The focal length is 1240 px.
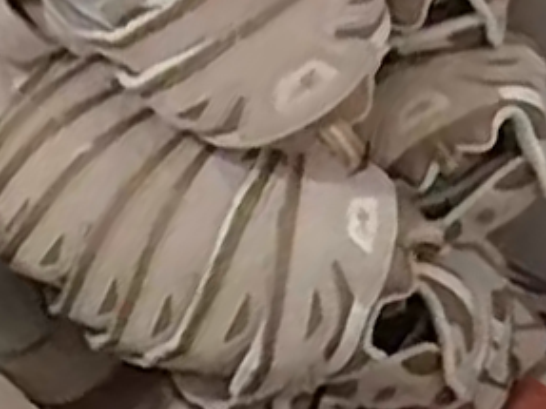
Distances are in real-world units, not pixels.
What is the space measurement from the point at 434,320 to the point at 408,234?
10.4 centimetres

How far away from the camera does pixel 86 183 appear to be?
0.756m

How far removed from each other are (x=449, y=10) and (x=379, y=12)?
13.8 cm

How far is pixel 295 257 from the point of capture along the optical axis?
2.336ft

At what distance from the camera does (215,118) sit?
712 millimetres

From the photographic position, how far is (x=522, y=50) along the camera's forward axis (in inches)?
31.69

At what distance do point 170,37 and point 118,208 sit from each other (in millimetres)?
111

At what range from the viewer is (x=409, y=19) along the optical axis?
0.778 metres

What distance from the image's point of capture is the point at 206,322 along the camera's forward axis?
0.715m

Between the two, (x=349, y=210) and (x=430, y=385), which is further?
(x=430, y=385)

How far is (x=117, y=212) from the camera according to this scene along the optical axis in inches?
29.43

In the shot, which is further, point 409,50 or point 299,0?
point 409,50

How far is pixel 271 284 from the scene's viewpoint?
0.702m

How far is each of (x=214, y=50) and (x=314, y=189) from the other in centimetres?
10.4

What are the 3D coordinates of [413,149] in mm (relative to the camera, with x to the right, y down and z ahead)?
(86, -34, 757)

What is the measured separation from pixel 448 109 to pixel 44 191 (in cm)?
25.5

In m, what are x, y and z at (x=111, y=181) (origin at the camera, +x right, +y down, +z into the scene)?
(-0.096, -0.014, 0.750)

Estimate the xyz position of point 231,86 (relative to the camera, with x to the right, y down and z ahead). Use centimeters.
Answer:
(-2.3, -6.5, 69.4)

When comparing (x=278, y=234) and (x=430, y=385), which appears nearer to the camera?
(x=278, y=234)

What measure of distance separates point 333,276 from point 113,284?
13.6cm

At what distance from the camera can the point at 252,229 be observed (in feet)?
2.325
